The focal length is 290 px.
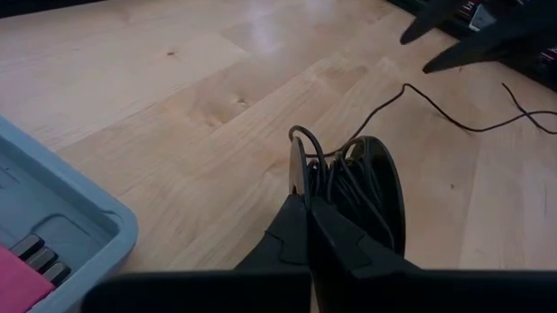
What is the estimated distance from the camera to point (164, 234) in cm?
14.2

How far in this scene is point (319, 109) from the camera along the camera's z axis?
0.243 m

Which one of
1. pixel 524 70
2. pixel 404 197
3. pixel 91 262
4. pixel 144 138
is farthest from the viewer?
pixel 524 70

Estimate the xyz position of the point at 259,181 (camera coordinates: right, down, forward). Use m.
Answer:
(-0.011, 0.015, 0.178)

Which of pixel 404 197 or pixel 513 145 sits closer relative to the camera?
pixel 404 197

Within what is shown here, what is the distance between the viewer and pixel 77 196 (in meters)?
0.120

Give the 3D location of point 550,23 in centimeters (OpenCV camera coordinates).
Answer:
(16.6, -8.1, 17.5)

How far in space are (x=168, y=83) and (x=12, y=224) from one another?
0.412ft

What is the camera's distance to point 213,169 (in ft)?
0.574

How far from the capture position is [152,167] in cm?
16.4

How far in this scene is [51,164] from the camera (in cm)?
12.1

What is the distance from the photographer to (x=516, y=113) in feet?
1.146

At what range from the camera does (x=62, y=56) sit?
20.1 cm

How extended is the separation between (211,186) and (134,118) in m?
0.068

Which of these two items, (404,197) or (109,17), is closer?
(404,197)

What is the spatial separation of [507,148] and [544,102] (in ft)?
0.614

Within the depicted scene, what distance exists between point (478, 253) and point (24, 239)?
0.244m

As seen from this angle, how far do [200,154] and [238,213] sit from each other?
0.045 meters

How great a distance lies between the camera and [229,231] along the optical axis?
15.2cm

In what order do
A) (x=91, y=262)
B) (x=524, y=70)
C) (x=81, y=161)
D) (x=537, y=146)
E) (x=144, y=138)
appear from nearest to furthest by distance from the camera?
1. (x=91, y=262)
2. (x=81, y=161)
3. (x=144, y=138)
4. (x=537, y=146)
5. (x=524, y=70)

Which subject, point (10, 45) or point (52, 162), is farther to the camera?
point (10, 45)

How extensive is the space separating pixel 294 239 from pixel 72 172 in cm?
10.4

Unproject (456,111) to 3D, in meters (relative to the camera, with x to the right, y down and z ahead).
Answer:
(0.191, -0.048, 0.309)
